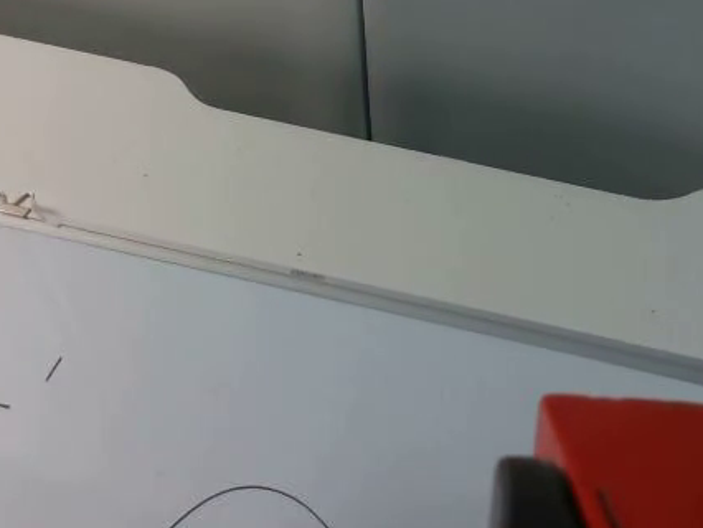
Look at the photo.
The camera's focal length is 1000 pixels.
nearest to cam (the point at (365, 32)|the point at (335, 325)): the point at (335, 325)
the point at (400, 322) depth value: 605 mm
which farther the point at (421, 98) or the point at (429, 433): the point at (421, 98)
